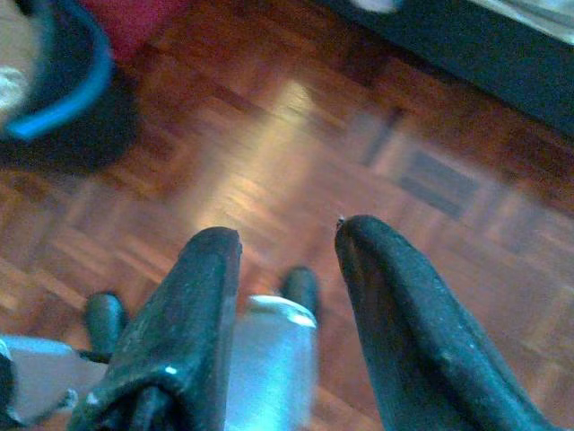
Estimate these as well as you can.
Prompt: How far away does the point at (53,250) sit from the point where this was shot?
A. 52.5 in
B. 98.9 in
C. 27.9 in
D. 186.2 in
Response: C.

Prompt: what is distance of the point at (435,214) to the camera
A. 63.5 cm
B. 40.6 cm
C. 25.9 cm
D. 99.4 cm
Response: A.

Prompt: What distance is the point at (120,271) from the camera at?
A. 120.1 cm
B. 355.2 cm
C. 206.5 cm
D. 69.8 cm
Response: D.

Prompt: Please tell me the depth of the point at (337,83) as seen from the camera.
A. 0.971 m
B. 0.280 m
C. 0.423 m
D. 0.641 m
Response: D.

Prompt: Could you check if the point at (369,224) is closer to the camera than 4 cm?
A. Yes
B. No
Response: B.

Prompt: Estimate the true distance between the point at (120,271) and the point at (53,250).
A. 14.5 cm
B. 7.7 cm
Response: A.

